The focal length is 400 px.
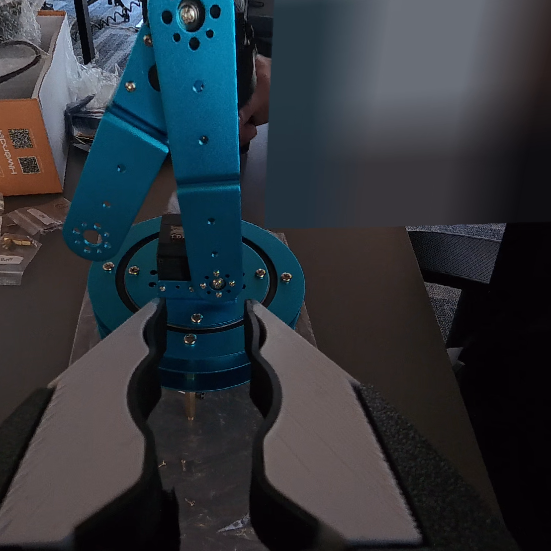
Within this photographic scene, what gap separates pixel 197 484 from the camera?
0.201 metres

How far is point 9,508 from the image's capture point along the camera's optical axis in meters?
0.054

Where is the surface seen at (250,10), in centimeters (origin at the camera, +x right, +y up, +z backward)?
(-15.1, 115.8, -206.2)

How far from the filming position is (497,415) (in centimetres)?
31.3

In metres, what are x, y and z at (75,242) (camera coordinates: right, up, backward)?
(-0.089, 0.012, -0.168)

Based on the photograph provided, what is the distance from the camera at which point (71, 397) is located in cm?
8.0

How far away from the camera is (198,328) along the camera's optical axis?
19.3 centimetres

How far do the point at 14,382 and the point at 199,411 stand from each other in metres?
0.123

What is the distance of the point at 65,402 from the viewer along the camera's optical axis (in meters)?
0.078

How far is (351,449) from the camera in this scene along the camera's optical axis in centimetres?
7.6

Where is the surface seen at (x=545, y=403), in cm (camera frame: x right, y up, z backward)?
(17.6, -9.2, -29.0)

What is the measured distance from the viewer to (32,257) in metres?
0.316

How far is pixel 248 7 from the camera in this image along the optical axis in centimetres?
205.8
